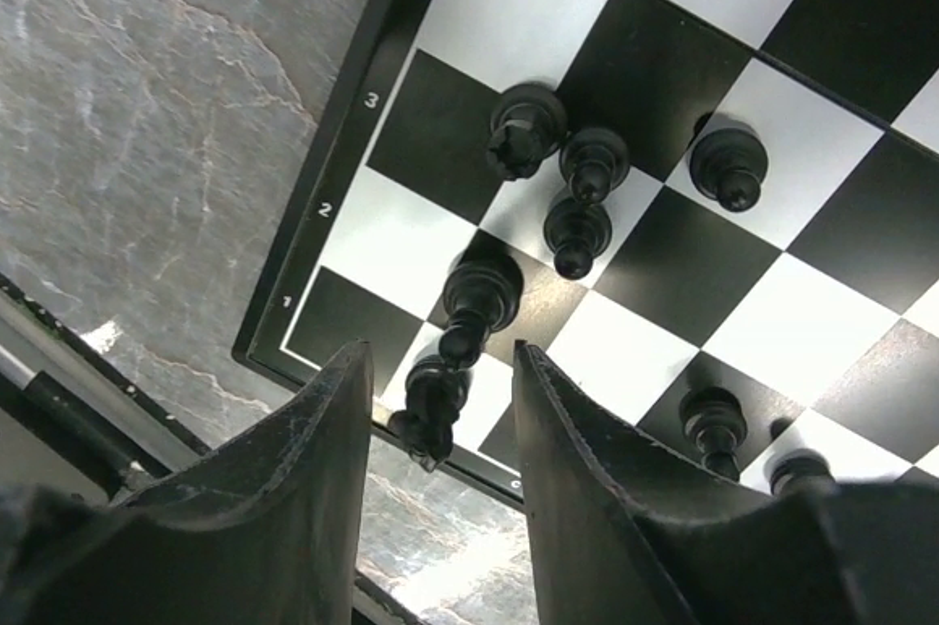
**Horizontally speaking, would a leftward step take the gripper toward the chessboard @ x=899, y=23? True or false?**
False

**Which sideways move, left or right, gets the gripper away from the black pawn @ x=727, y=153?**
left

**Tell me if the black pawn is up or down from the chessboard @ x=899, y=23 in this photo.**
down

